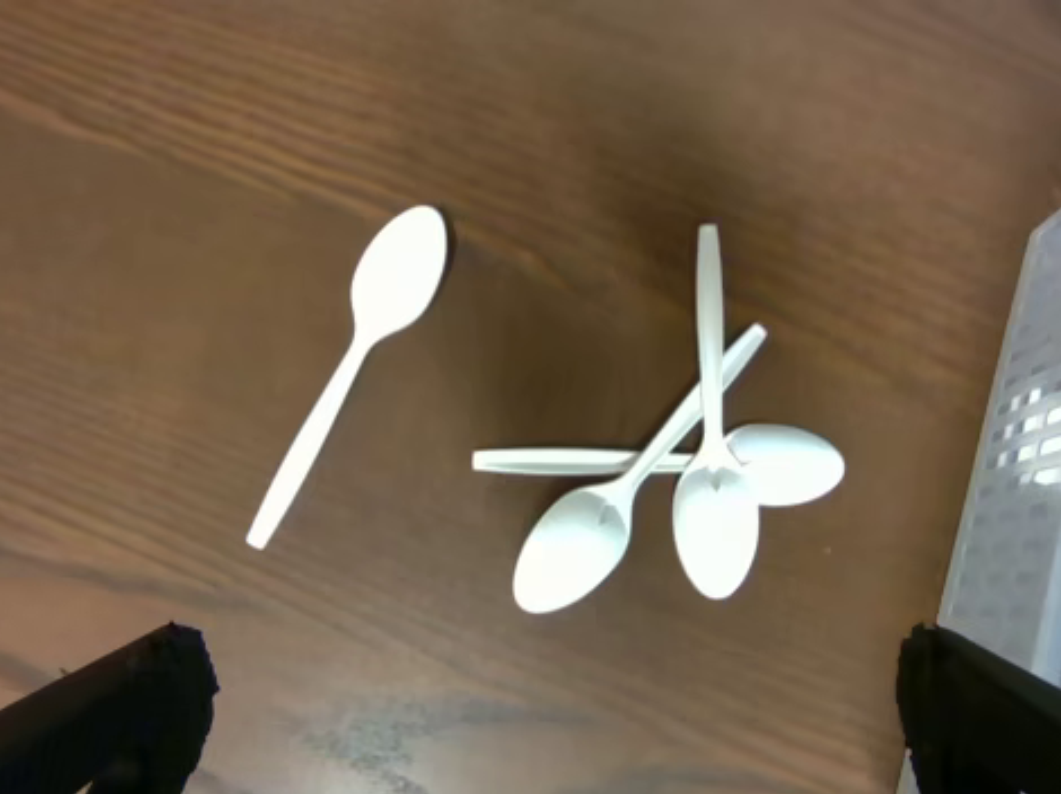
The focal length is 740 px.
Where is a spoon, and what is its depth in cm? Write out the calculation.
Location: (402, 260)
Endpoints: (262, 546), (430, 209)
Apparent span = sqrt((430 - 262)^2 + (546 - 209)^2) = 377 px
Actual span: about 16.8 cm
Depth = focal length * actual span / apparent span = 740 * 16.8 / 377 = 33.0 cm
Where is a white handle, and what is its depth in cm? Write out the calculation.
Location: (312, 431)
Endpoints: (253, 544), (362, 341)
Apparent span = sqrt((362 - 253)^2 + (544 - 341)^2) = 230 px
Actual span: about 10.1 cm
Depth = focal length * actual span / apparent span = 740 * 10.1 / 230 = 32.5 cm
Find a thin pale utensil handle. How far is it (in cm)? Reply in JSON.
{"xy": [685, 418], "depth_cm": 33.3}
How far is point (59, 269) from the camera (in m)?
0.340
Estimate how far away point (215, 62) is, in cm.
36.9
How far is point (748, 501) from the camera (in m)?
0.317
